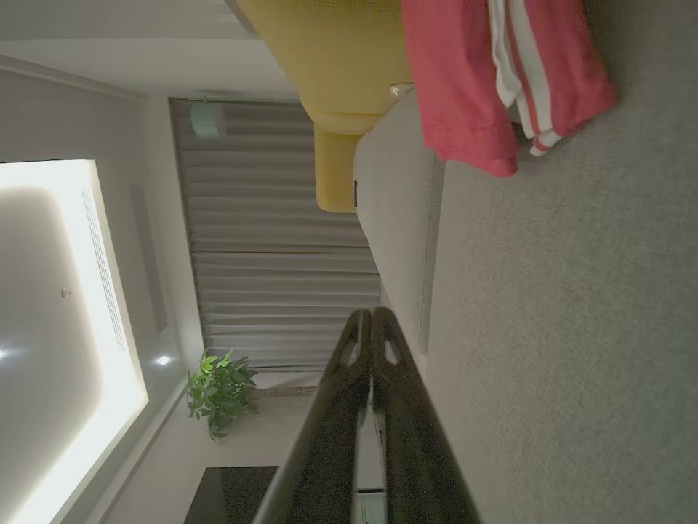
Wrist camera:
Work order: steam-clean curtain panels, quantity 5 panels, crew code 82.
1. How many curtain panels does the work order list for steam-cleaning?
The work order lists 5 panels.
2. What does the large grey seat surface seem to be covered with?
Woven fabric
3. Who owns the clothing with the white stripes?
The photo doesn't show who owns it, so I can't tell.
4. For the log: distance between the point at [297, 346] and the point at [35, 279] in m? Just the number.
2.57
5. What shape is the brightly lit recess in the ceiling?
It looks like a rectangle with rounded inner corners.
